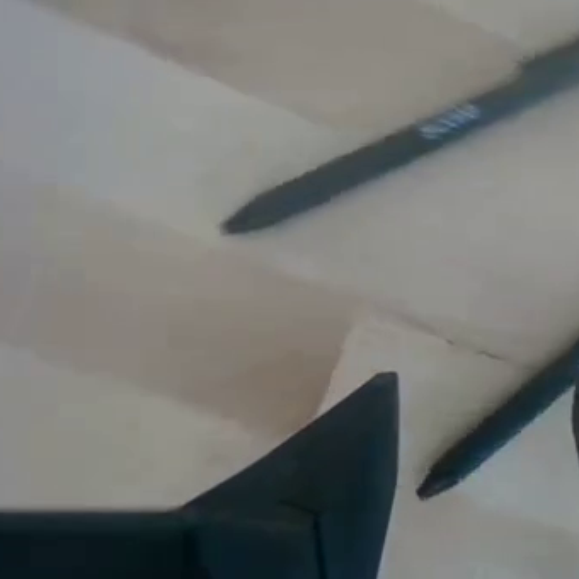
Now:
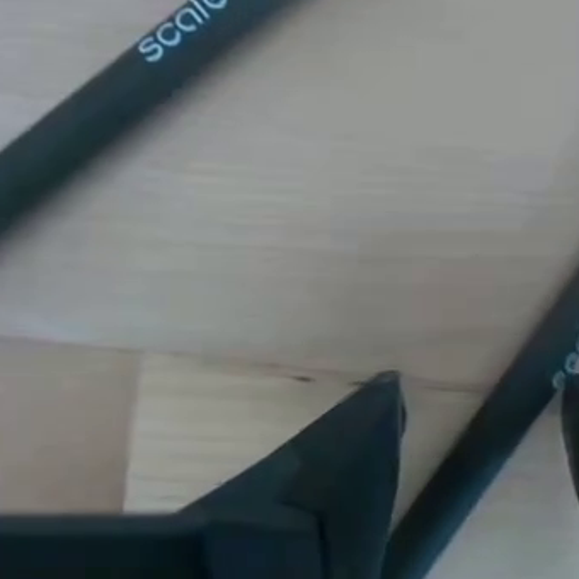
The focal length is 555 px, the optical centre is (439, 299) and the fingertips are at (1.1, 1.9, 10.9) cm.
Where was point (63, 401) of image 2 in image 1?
[308, 319]
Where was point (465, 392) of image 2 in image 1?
[520, 369]
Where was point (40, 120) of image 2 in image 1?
[346, 154]
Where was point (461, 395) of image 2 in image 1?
[517, 371]
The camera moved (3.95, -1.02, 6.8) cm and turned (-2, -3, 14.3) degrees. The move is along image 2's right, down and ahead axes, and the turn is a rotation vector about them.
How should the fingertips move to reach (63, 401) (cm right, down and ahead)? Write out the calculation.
Match in image 1: (308, 319)
Lens distortion: small
Corrected for the turn = (308, 319) rotated by (2, 3, -14.3) degrees = (345, 327)
Shift in x = 345 − 63 = 282 px
Pixels from centre = 345 − 439 = -94 px
Depth = (focal length × move right − pixels from centre × move ahead) ÷ shift = (555 × 3.95 − (-94) × 6.8) ÷ 282 = (2192.25 − (-639.2)) ÷ 282 = 2831.45 ÷ 282 = 10.0 cm
Right of the camera = (x − centre x) × depth ÷ focal length = (63 − 439) × 10.0 ÷ 555 = -6.8 cm
Down from the camera = (y − centre y) × depth ÷ focal length = (401 − 299) × 10.0 ÷ 555 = 1.8 cm
Offset = (right, down, depth) − fingertips = (-6.8, 1.8, 10.0) − (1.1, 1.9, 10.9) = (-7.9, -0.1, -0.9) cm
Between the fingers? no
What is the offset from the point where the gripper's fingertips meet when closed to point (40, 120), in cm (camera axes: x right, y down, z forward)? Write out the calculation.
Match in image 1: (346, 154)
Lens distortion: small
Corrected for the turn = (346, 154) rotated by (2, 3, -14.3) degrees = (339, 159)
Shift in x = 339 − 40 = 299 px
Pixels from centre = 339 − 439 = -100 px
Depth = (focal length × move right − pixels from centre × move ahead) ÷ shift = (555 × 3.95 − (-100) × 6.8) ÷ 299 = (2192.25 − (-680)) ÷ 299 = 2872.25 ÷ 299 = 9.6 cm
Right of the camera = (x − centre x) × depth ÷ focal length = (40 − 439) × 9.6 ÷ 555 = -6.9 cm
Down from the camera = (y − centre y) × depth ÷ focal length = (120 − 299) × 9.6 ÷ 555 = -3.1 cm
Offset = (right, down, depth) − fingertips = (-6.9, -3.1, 9.6) − (1.1, 1.9, 10.9) = (-8.0, -5.0, -1.3) cm
Between the fingers? no
